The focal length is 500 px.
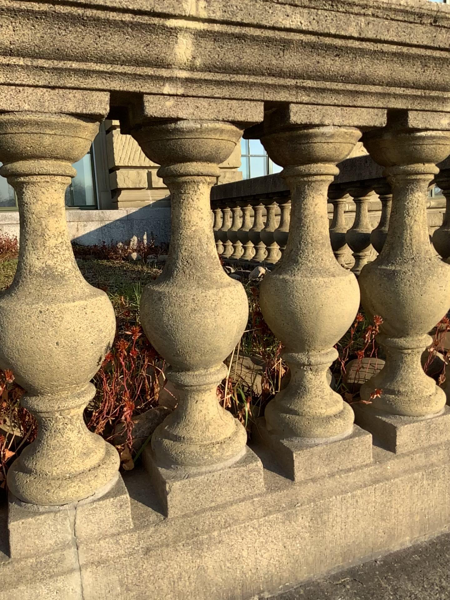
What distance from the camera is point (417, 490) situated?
3.51 feet

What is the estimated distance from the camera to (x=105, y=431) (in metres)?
1.09

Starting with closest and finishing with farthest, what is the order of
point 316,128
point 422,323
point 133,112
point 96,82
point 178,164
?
point 96,82, point 133,112, point 178,164, point 316,128, point 422,323

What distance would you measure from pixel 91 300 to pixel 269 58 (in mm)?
472

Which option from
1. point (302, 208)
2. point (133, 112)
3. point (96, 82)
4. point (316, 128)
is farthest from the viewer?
point (302, 208)

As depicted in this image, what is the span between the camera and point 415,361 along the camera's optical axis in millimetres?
1122

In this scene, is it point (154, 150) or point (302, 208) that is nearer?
point (154, 150)

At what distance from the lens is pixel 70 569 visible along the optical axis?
2.61 feet

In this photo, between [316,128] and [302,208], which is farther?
[302,208]

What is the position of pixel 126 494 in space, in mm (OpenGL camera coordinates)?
(-170, -351, -869)

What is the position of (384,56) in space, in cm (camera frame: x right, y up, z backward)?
(27, 41, -85)

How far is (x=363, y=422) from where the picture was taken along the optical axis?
113cm

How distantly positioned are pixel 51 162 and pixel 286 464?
0.72 m

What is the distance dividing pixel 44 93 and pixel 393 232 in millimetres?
746

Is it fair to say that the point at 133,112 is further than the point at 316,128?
No

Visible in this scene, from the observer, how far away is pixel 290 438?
100 centimetres

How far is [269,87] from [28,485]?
0.76m

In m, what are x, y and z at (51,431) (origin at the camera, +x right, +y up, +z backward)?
(-0.29, -0.23, -0.83)

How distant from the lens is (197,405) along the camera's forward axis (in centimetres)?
94

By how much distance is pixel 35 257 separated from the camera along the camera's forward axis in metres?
0.79

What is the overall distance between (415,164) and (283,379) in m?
0.53

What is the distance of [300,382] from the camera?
103 cm

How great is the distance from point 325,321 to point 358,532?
45 cm
